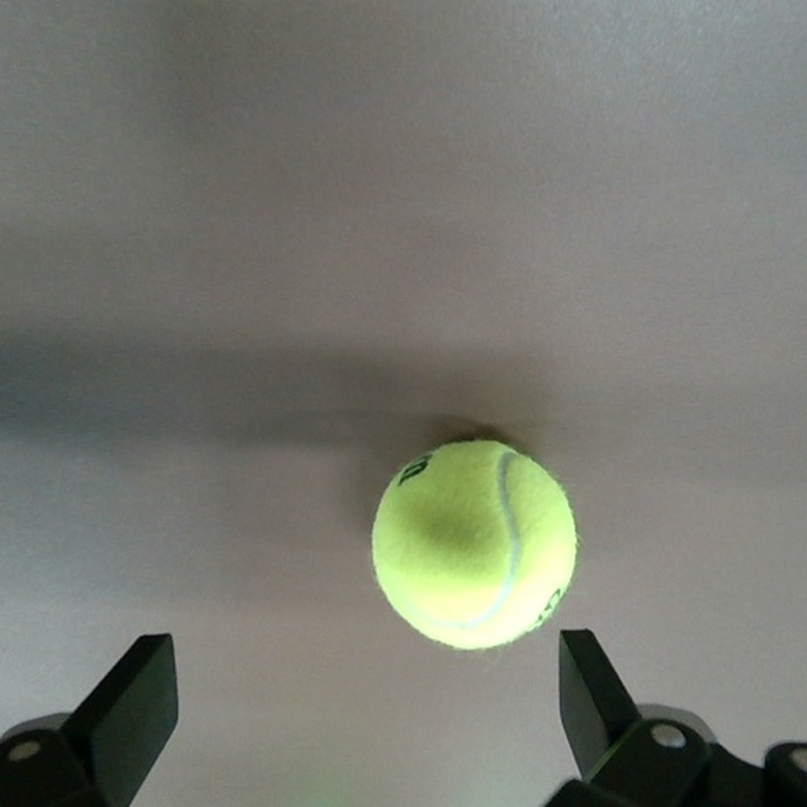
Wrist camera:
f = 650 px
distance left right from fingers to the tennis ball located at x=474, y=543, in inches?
right 1in
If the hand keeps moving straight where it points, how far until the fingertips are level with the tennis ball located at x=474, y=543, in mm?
about 25mm
